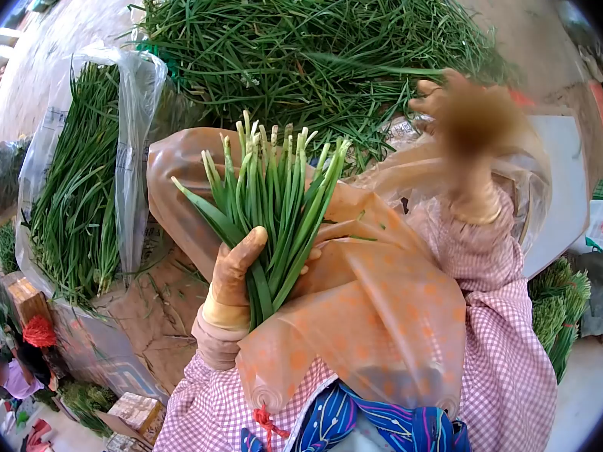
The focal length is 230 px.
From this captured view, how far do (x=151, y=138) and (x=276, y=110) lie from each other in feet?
1.110

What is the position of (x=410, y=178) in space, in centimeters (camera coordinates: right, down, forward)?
(20.9, -9.1, 40.8)

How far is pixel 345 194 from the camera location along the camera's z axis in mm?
319

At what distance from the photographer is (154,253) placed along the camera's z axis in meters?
0.486

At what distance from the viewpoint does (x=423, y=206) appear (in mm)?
366

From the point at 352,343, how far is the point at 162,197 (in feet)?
0.819

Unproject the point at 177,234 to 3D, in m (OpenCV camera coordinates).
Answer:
(-0.158, 0.011, 0.269)

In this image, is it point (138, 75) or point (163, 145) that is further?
point (138, 75)

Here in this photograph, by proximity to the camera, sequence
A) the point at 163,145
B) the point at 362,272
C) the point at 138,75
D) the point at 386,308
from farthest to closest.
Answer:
the point at 138,75 > the point at 163,145 > the point at 362,272 > the point at 386,308

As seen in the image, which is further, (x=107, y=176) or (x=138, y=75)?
(x=107, y=176)

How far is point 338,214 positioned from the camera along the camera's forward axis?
340 millimetres

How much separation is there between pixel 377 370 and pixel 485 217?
18.2 centimetres

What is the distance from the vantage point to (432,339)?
0.163 meters

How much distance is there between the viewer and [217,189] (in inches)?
8.74

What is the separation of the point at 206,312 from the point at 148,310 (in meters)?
0.736

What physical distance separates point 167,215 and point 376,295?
0.247m

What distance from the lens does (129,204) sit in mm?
334

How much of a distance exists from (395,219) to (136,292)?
0.910 m

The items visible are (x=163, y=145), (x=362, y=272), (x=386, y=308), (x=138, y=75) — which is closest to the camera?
(x=386, y=308)

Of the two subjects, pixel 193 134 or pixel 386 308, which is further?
pixel 193 134

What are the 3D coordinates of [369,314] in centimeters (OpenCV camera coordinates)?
(6.2, 7.9, 19.4)

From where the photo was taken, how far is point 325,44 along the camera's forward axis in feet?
1.635

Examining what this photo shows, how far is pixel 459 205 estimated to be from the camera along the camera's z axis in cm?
21.5
